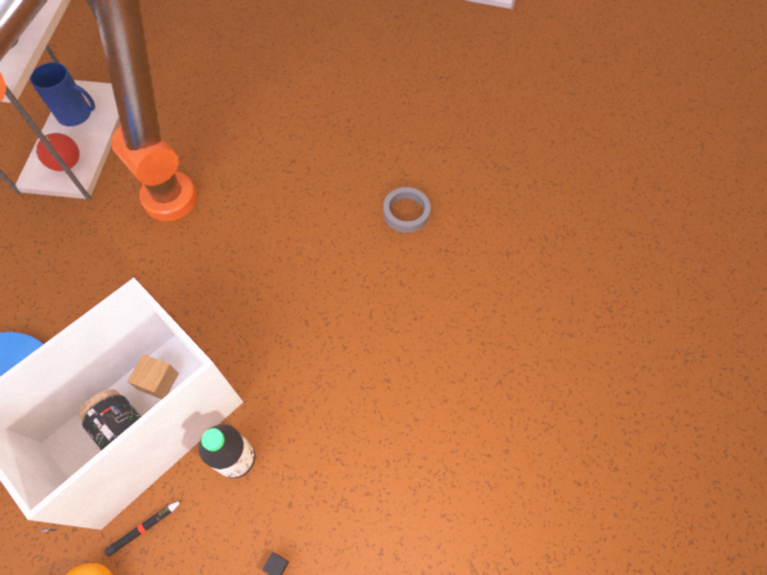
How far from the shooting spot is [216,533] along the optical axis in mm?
929

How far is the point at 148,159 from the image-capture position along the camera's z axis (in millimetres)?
1035

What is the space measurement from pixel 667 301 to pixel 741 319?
14.5 centimetres

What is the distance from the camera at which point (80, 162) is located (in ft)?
4.066

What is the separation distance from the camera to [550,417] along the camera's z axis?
102.6 cm

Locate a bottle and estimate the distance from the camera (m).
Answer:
(226,451), 0.855 m

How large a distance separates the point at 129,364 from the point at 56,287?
0.254 meters

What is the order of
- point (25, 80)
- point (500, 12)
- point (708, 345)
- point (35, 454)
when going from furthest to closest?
point (500, 12) > point (708, 345) > point (25, 80) > point (35, 454)

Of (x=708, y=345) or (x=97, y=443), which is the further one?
(x=708, y=345)

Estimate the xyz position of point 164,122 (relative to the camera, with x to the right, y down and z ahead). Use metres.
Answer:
(-0.513, -0.387, 1.317)

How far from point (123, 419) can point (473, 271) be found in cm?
70.1

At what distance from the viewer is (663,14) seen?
4.982ft

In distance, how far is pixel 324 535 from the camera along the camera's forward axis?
93.1cm

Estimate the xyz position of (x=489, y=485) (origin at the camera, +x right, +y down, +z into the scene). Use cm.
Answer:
(18.3, 34.2, 97.1)

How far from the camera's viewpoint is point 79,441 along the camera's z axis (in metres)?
0.987

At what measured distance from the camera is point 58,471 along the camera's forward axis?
0.944 meters

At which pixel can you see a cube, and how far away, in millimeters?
(152,377), 986 millimeters

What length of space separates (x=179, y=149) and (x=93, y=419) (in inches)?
25.10

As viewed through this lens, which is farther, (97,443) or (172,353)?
(172,353)
